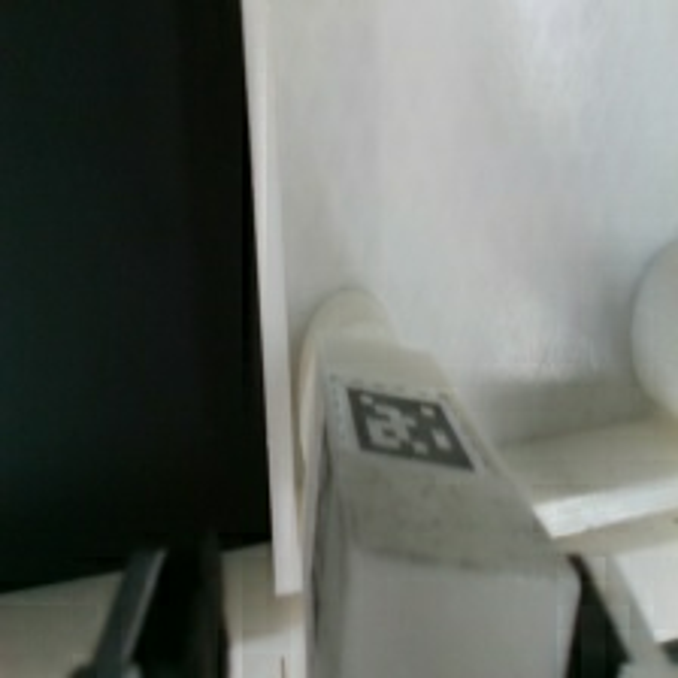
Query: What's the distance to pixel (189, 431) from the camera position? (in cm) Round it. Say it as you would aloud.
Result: fifteen centimetres
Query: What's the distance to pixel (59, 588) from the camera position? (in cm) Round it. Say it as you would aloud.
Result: fifteen centimetres
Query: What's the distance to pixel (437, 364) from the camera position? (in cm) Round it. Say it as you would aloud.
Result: sixteen centimetres
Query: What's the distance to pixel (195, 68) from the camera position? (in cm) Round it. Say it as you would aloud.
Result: fourteen centimetres
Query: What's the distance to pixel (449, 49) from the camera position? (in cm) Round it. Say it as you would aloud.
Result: fifteen centimetres
